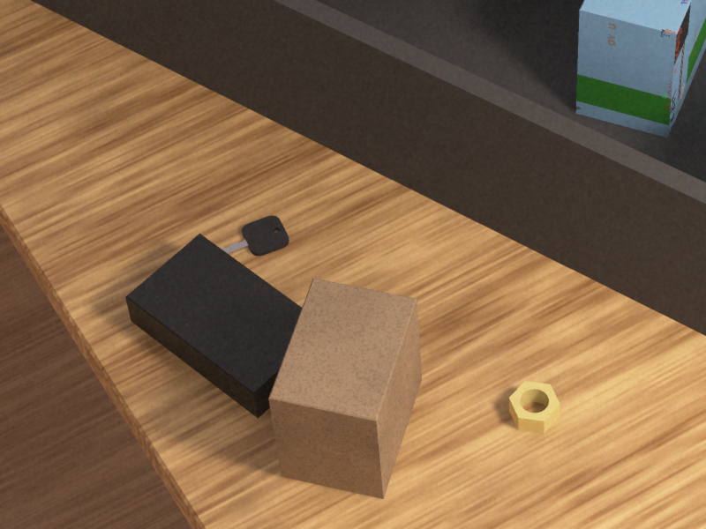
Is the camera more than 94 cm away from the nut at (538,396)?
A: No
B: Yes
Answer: B
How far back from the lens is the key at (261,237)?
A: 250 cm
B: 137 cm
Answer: B
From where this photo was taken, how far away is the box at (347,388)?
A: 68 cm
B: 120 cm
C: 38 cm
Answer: B
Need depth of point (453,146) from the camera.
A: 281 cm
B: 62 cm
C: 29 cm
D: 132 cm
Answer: D
